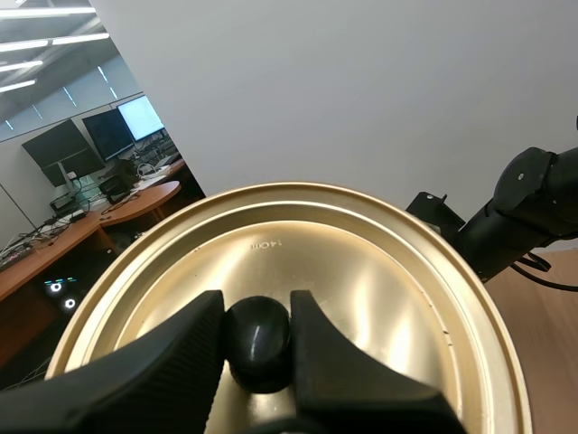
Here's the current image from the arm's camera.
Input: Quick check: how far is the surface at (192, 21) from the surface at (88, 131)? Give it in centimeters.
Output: 269.9 centimeters.
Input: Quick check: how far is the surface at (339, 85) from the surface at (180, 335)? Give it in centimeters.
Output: 49.1 centimeters.
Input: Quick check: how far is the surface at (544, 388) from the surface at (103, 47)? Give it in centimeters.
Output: 441.1 centimeters.
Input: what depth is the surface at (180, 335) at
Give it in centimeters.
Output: 8.5 centimeters.
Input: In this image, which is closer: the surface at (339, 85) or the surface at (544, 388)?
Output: The surface at (544, 388).
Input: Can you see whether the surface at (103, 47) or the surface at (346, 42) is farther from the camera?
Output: The surface at (103, 47).
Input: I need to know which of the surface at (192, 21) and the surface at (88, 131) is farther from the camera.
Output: The surface at (88, 131).
